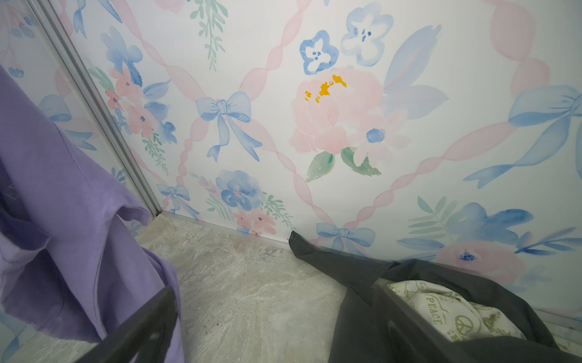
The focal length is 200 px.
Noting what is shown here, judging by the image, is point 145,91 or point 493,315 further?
point 145,91

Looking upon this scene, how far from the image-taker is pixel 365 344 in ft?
1.192

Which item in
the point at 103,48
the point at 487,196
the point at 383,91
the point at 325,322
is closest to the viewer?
the point at 383,91

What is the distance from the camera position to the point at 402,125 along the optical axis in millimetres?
349

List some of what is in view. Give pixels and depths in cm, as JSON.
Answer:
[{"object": "black garment", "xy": [362, 276], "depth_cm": 47.4}]

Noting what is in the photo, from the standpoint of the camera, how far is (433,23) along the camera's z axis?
272 millimetres

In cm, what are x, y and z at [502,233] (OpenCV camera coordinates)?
(42.7, 9.1, 38.3)

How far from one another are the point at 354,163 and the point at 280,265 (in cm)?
32.1

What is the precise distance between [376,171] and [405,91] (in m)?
0.144

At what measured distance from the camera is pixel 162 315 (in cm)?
8.2

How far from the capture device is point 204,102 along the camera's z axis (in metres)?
0.468

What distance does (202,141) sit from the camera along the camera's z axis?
0.532 meters

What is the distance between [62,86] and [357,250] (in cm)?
85.8

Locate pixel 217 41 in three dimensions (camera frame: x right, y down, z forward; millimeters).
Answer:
(-110, -247, 385)

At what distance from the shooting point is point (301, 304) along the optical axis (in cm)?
47.3

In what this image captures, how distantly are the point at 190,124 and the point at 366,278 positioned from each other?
0.549m

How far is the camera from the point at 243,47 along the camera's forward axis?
1.227ft

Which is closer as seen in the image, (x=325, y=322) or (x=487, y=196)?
(x=487, y=196)
